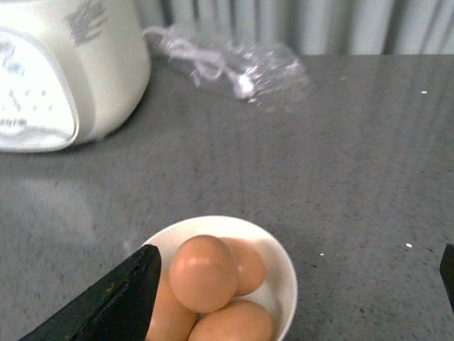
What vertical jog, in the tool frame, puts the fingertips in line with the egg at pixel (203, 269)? Down: 0.073 meters.
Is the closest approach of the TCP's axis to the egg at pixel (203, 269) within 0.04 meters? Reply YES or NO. NO.
